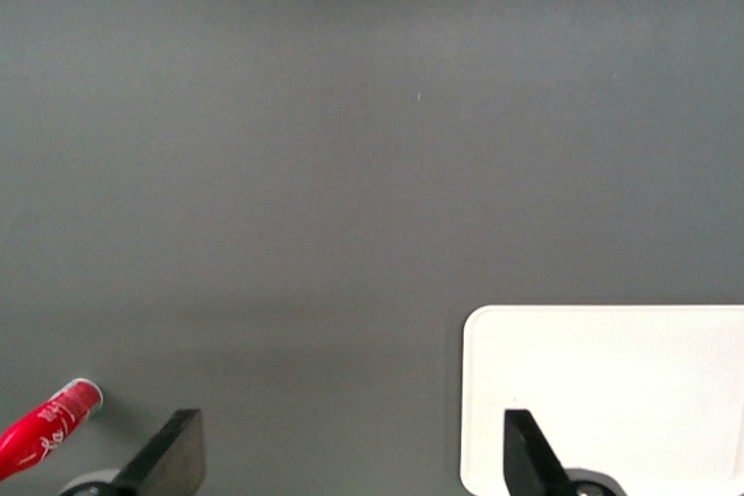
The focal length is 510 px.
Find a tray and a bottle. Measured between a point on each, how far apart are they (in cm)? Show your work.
Tray: at (620, 394), depth ≈ 63.7 cm
Bottle: at (31, 439), depth ≈ 55.4 cm
Difference in the image plane ≈ 68.7 cm
Depth difference = 63.7 − 55.4 = 8.3 cm
Total distance = √(difference in the image plane² + depth difference²) = √(68.7² + 8.3²) = 69.2 cm
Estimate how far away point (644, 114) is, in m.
0.572
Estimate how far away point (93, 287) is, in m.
0.636
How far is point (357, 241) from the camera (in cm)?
61.2
